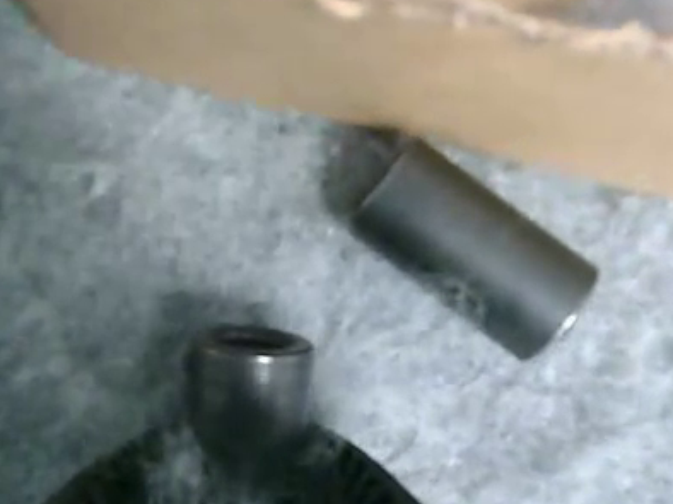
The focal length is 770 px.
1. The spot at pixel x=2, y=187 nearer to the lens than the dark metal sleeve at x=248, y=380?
No.
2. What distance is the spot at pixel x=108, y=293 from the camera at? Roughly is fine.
12 centimeters.
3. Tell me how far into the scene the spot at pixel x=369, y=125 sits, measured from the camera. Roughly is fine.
13 centimeters.
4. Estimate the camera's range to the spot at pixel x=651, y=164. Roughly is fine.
12 centimeters.
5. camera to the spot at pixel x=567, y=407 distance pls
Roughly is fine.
12 centimeters.
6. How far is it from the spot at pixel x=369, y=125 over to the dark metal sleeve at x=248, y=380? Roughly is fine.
5 centimeters.
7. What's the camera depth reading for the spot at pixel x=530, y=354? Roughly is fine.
12 centimeters.
